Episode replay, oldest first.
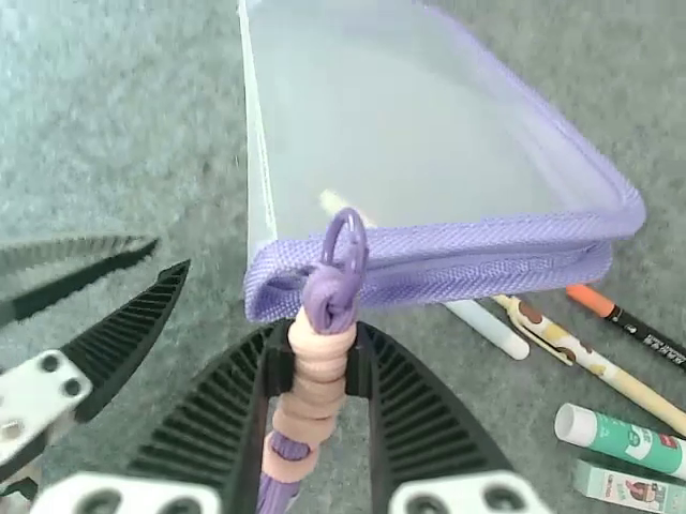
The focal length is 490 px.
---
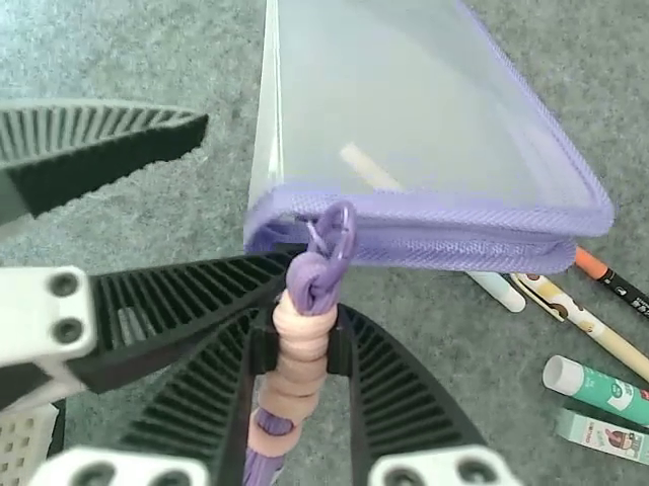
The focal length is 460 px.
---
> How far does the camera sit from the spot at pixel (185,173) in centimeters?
28.7 centimeters.
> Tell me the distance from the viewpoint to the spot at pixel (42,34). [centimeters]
29.9 centimeters.
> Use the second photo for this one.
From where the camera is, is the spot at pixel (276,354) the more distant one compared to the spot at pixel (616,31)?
No.
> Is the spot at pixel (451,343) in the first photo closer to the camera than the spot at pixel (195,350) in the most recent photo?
No.
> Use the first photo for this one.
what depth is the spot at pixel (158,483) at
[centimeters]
7.5 centimeters.
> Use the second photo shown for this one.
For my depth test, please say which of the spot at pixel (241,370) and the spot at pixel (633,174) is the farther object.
The spot at pixel (633,174).
